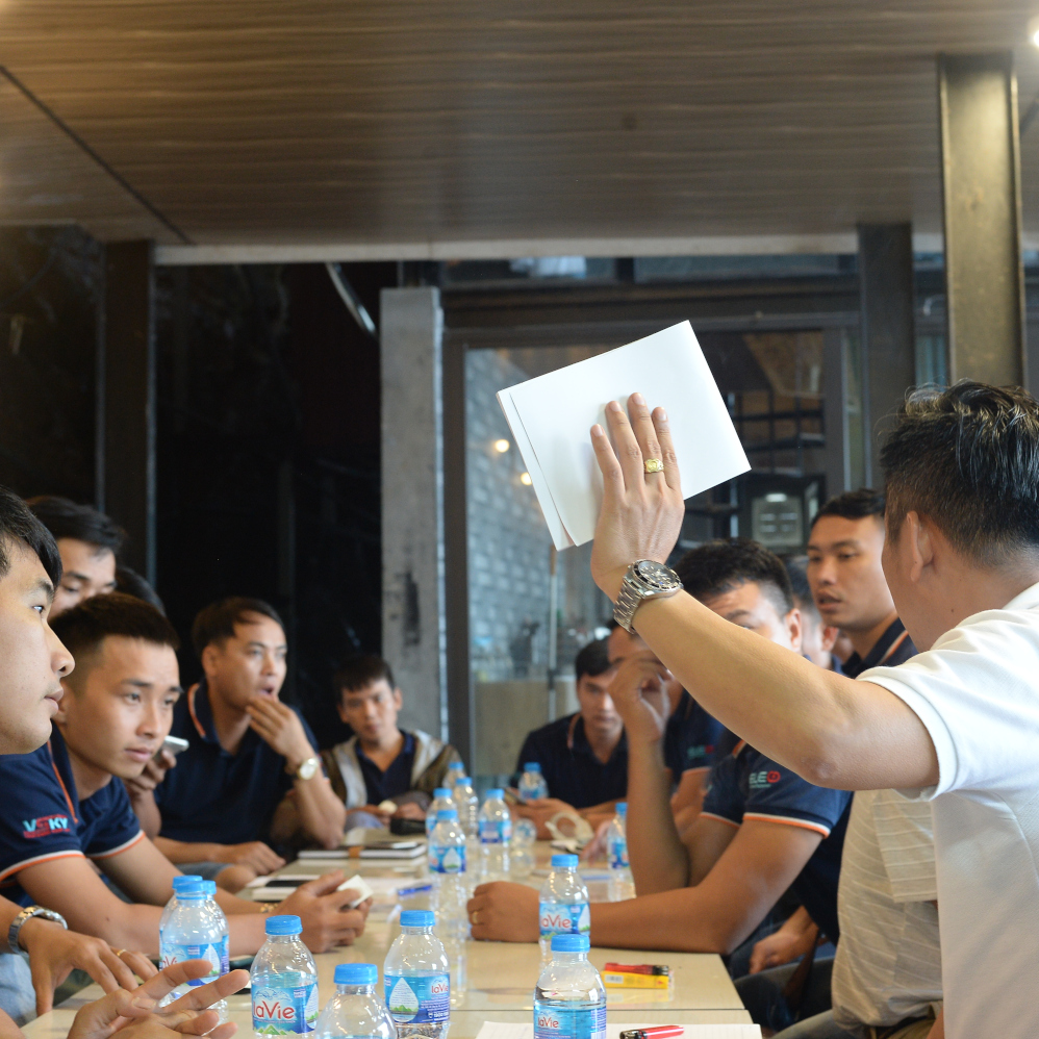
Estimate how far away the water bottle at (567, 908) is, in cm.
257.0
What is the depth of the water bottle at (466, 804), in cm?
457.0
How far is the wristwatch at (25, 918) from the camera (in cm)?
245.0
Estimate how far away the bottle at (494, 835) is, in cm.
407.0
